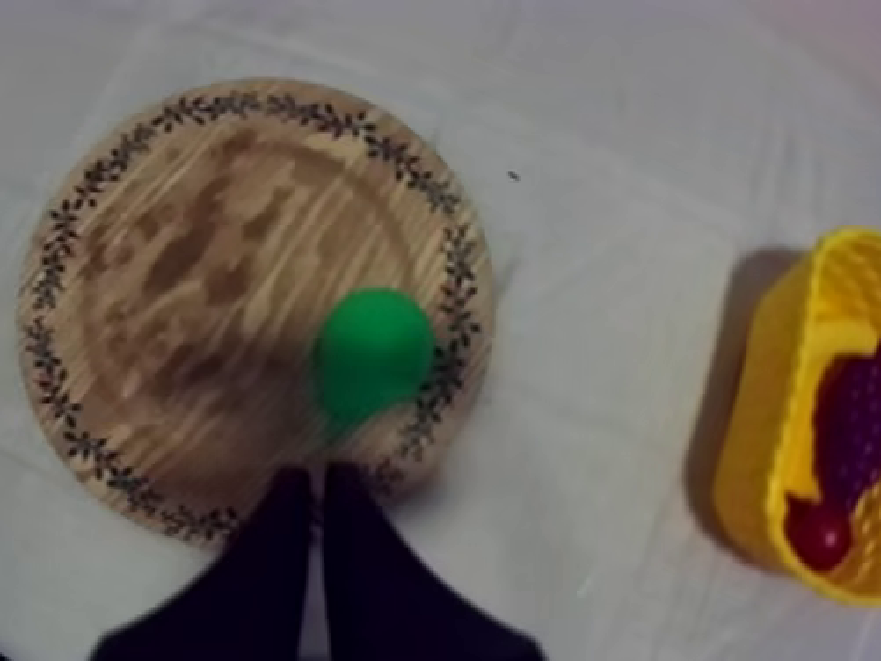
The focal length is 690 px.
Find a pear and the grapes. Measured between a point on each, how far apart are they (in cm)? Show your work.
Pear: at (370, 352), depth ≈ 35.9 cm
Grapes: at (859, 414), depth ≈ 35.7 cm
Difference in the image plane ≈ 33.1 cm
Depth difference = 35.9 − 35.7 = 0.2 cm
Total distance = √(difference in the image plane² + depth difference²) = √(33.1² + 0.2²) = 33.1 cm
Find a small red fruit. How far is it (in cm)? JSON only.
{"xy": [818, 531], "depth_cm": 35.1}
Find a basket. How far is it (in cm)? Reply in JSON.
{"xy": [762, 414], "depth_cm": 32.8}
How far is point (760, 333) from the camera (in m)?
0.369
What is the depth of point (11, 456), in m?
0.405
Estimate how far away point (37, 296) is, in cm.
41.7
